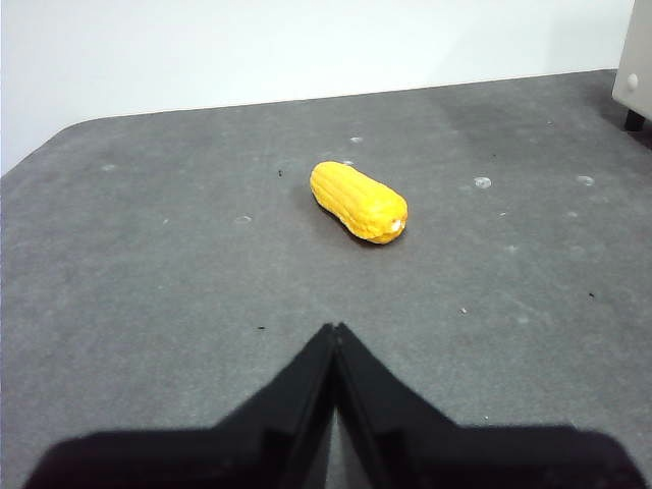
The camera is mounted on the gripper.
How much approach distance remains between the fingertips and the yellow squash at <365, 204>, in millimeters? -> ~240 millimeters
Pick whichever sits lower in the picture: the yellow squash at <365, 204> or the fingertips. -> the fingertips
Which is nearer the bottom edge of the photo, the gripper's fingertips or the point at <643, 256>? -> the gripper's fingertips
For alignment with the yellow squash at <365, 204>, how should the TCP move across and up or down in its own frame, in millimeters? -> right by 23 millimeters, down by 24 millimeters
